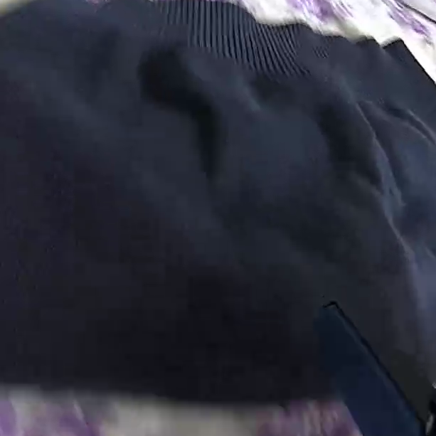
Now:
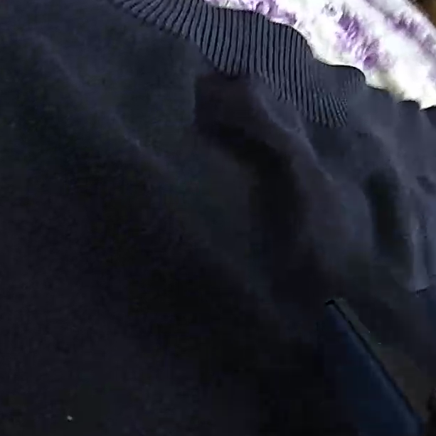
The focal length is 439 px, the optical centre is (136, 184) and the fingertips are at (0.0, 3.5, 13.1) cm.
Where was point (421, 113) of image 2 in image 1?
[380, 49]
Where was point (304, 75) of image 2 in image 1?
[244, 38]
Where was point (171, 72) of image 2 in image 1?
[114, 60]
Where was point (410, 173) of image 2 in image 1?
[373, 104]
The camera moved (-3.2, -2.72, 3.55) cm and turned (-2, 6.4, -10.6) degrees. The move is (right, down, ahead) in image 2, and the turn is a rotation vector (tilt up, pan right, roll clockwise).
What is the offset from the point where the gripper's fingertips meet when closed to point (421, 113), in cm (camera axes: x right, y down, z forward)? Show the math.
Same point in image 1: (380, 49)
Lens distortion: too large to triangulate
Estimated depth ≈ 24.0 cm
Right of the camera ≈ 18.6 cm
Down from the camera ≈ -4.7 cm
From the fingertips = (right, down, depth) - fingertips = (18.6, -4.7, 24.0) - (0.0, 3.5, 13.1) = (18.6, -8.2, 10.9) cm
Between the fingers? no
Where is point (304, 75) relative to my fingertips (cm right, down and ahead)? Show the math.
Same point in image 1: (244, 38)
Lens distortion: significant, but it mostly cancels in the depth
With the camera's turn undone = (244, 38) rotated by (2, -6.4, 10.6) degrees = (220, 42)
Parallax in x = 220 - 304 = -84 px
Pixels from centre = 220 - 136 = 84 px
Depth = (focal length * move right - pixels from centre * move ahead) / parallax = (439 * (-3.2) - 84 * 3.55) / (-84) = (-1404.8 - 298.2) / (-84) = -1703 / (-84) = 20.3 cm
Right of the camera ≈ 8.4 cm
Down from the camera ≈ -5.5 cm
From the fingertips = (right, down, depth) - fingertips = (8.4, -5.5, 20.3) - (0.0, 3.5, 13.1) = (8.4, -9.0, 7.2) cm
Between the fingers? no
